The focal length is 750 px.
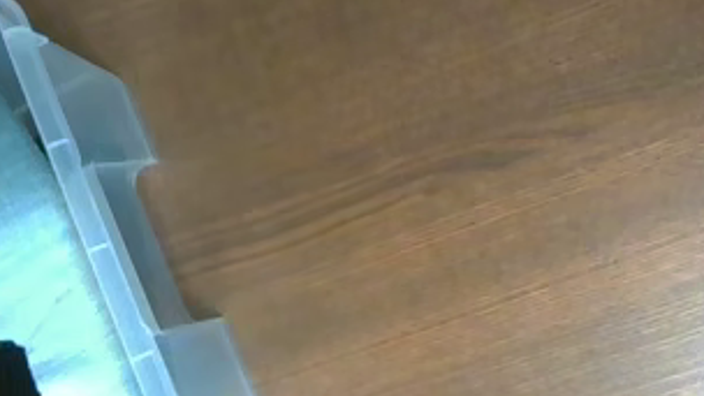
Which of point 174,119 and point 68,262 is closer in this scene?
point 68,262

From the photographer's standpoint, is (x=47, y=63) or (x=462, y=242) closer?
(x=47, y=63)

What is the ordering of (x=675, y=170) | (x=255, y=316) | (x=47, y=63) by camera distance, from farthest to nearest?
(x=255, y=316) > (x=675, y=170) > (x=47, y=63)

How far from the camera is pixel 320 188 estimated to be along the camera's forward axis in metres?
0.46

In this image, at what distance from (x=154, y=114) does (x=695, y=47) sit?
0.33m

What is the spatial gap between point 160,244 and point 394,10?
0.20 metres

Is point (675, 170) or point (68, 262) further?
point (675, 170)

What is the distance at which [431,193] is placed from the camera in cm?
44.9

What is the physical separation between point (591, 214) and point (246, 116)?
21.6 centimetres

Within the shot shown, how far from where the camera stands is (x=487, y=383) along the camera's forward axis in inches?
17.58

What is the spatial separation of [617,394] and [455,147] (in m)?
0.17

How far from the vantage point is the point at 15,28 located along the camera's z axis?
1.138 ft

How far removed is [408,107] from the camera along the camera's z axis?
17.74 inches

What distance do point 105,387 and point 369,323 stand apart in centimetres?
15.2

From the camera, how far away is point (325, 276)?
18.14 inches

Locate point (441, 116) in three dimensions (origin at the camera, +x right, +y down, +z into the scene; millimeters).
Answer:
(54, -49, 447)

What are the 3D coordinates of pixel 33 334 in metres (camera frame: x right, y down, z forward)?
(-0.149, 0.063, 0.371)

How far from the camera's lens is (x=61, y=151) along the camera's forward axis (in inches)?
13.55

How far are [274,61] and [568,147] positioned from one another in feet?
0.61

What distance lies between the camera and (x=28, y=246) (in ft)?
1.21

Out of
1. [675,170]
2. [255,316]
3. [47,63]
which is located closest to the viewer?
[47,63]

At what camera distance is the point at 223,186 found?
471mm

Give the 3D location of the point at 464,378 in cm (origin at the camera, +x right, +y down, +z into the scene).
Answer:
(6.6, 10.4, 44.9)
